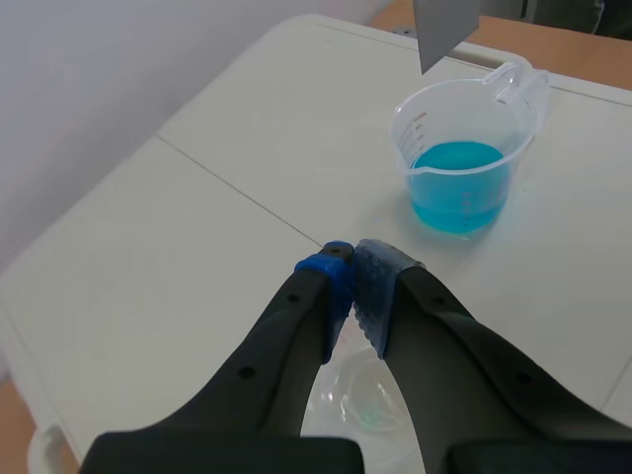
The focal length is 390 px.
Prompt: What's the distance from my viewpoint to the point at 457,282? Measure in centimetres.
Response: About 28.9 cm from the camera.

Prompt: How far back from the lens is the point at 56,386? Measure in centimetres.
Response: Roughly 34.1 cm.

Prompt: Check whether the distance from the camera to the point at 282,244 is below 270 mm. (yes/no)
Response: no

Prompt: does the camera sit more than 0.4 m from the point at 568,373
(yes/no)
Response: no

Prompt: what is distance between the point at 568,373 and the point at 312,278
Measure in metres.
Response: Around 0.227 m.

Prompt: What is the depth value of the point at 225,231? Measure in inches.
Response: Close to 14.9 in.

